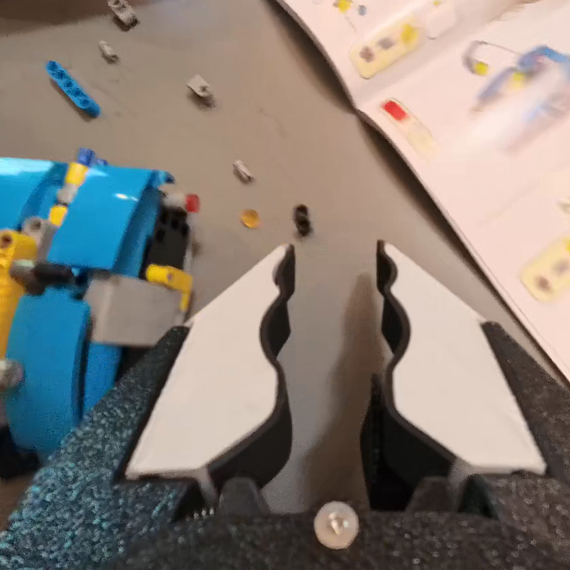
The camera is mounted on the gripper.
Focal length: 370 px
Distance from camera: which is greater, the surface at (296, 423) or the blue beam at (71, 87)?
The blue beam at (71, 87) lies farther out.
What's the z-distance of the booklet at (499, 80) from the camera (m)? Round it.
That's 0.15 m.
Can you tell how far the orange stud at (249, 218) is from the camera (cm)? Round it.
Looks like 19 cm.
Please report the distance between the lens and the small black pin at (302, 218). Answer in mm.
It's about 176 mm away.
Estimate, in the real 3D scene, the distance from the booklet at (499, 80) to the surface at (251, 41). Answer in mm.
That's roughly 131 mm.
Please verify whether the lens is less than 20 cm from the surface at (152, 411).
Yes.
